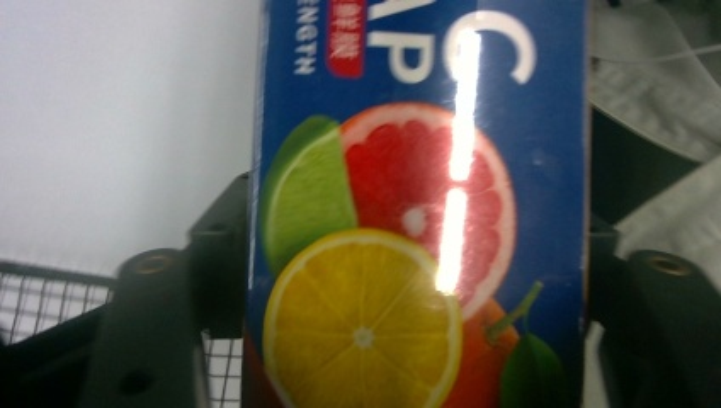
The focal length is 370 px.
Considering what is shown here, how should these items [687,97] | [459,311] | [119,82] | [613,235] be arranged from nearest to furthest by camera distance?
[459,311]
[613,235]
[119,82]
[687,97]

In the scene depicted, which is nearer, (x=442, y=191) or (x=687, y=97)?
(x=442, y=191)

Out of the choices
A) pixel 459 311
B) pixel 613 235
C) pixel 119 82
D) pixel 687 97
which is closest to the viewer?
pixel 459 311

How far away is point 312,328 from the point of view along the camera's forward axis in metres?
0.056

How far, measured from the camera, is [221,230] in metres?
0.077

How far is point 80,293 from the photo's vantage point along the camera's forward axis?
22.3 centimetres

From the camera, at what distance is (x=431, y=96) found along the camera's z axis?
0.200 ft

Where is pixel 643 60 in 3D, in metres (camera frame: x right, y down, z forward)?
(0.236, -0.120, 0.306)

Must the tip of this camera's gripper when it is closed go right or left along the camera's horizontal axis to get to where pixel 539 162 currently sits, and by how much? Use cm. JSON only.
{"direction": "right", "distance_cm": 2.5}

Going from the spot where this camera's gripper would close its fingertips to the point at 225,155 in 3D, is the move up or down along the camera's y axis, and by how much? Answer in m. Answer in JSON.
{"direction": "up", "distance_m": 0.027}

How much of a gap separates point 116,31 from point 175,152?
9.8cm

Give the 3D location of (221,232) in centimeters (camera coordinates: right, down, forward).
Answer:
(-2.9, 0.6, 7.7)

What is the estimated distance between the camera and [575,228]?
2.23 inches

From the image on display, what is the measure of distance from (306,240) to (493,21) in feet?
0.154

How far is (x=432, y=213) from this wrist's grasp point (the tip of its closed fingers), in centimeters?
4.7

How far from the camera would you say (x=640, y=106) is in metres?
0.289

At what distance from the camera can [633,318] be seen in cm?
6.5

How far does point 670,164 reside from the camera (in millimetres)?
264

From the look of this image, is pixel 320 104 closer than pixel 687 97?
Yes

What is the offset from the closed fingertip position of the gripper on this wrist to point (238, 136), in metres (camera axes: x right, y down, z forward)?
(-0.084, -0.039, 0.133)

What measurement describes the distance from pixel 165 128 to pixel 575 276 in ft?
0.827

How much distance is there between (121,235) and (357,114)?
22.7 cm

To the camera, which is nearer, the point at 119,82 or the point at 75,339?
the point at 75,339

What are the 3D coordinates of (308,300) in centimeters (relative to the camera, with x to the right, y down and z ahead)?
(-0.8, 1.5, 5.6)

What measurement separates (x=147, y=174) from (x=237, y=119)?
2.64 inches

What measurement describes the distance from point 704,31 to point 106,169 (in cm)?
46.3

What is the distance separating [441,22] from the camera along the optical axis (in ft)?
0.197
